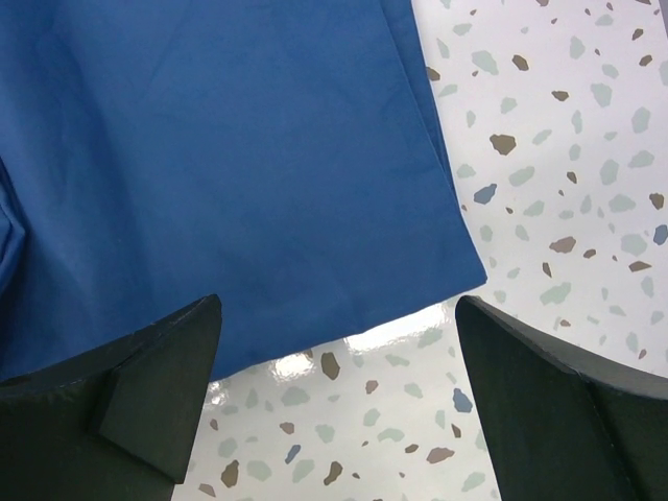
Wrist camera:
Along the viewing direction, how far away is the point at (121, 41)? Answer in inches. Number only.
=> 10.3
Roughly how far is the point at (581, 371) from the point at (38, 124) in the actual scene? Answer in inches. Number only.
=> 10.4
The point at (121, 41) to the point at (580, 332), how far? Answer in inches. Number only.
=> 15.0
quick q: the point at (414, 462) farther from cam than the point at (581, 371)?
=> yes
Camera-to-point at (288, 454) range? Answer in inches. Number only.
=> 11.5
